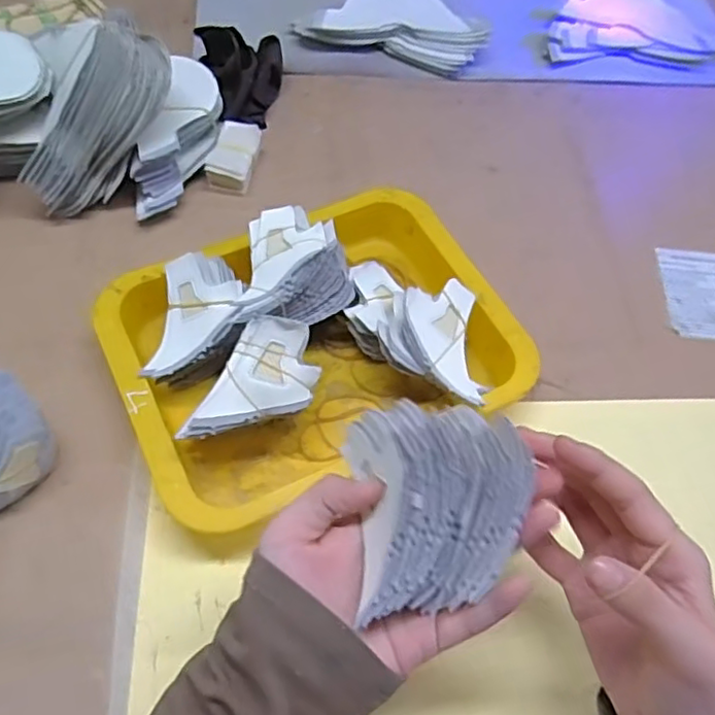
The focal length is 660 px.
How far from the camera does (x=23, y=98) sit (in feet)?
1.587

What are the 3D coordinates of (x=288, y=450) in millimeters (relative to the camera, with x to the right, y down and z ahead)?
(-45, 61, 428)

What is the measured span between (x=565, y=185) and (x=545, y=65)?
0.542 feet

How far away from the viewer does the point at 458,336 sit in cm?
43.0

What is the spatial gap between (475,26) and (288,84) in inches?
7.51

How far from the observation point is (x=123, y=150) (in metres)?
0.494

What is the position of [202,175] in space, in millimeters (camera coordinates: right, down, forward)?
(-128, -149, 539)

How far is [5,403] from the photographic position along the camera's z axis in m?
0.369

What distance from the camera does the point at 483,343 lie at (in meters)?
0.457

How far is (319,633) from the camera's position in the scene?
0.276 metres

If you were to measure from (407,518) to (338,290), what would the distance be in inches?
8.18

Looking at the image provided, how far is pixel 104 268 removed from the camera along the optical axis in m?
0.488

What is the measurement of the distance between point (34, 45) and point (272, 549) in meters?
0.454

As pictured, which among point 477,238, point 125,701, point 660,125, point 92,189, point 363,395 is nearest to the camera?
point 125,701

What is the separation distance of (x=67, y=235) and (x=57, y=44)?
0.158 meters

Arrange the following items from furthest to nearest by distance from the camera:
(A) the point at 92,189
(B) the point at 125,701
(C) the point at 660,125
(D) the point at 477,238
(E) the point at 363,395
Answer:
(C) the point at 660,125
(D) the point at 477,238
(A) the point at 92,189
(E) the point at 363,395
(B) the point at 125,701

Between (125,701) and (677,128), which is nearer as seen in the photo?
(125,701)

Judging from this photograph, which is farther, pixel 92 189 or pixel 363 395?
pixel 92 189

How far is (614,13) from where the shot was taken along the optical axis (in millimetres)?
696

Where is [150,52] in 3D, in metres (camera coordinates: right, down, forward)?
(-0.153, -0.226, 0.487)

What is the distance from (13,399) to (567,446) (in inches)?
11.90

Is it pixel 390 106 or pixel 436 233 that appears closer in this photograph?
pixel 436 233

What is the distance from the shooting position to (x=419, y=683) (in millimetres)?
362
